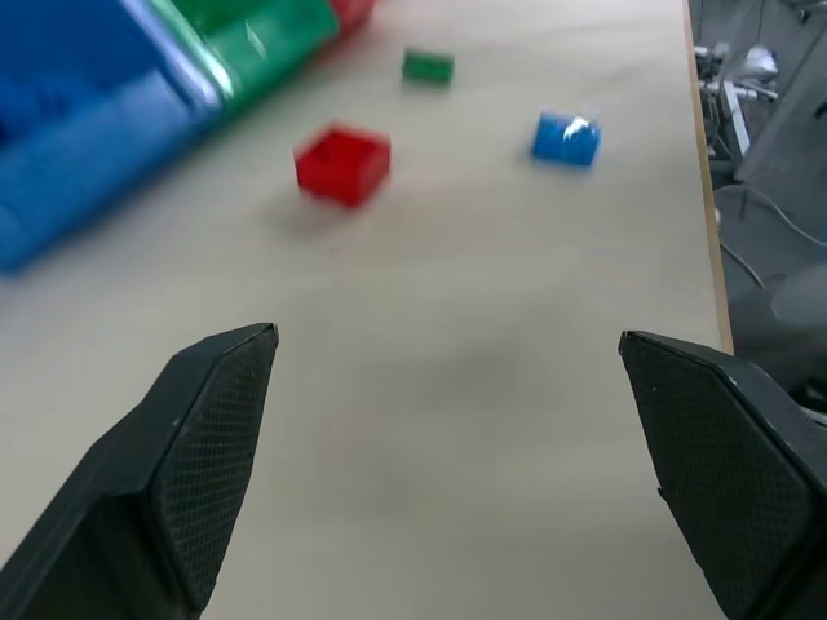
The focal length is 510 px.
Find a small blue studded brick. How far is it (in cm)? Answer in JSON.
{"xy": [565, 140], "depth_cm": 24.7}
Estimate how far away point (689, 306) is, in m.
0.187
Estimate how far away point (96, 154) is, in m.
0.183
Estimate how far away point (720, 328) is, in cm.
18.0
